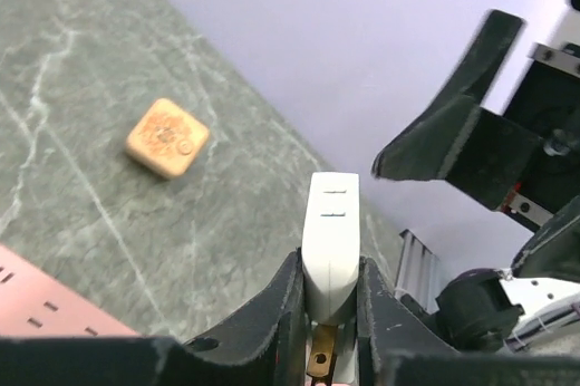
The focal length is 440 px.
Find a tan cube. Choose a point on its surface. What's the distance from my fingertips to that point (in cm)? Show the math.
Where the fingertips would meet: pixel (336, 264), depth ≈ 14.9 cm
Tan cube: pixel (168, 137), depth ≈ 39.6 cm
Forward = object depth - fingertip depth = 39.6 - 14.9 = 24.7 cm
Right of the fingertips ≈ -16.3 cm
Down from the fingertips ≈ -8.6 cm
Straight-line distance = √(forward² + right² + down²) = √(24.7² + (-16.3)² + (-8.6)²) = 30.8 cm
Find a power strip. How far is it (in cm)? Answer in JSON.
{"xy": [37, 307], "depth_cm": 26.1}
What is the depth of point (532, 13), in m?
0.620
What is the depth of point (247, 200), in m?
0.525
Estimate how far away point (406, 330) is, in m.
0.084
